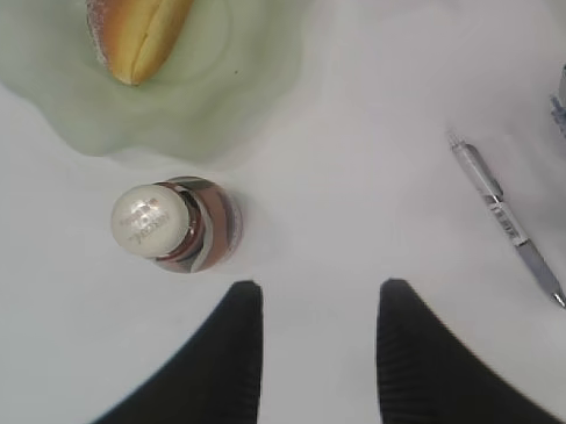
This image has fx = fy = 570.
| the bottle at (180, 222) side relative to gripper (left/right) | Left |
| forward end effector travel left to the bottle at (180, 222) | 13 cm |
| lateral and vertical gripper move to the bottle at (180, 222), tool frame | Left by 6 cm, then down by 4 cm |
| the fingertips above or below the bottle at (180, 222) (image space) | Below |
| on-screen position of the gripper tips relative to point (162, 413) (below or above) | Above |
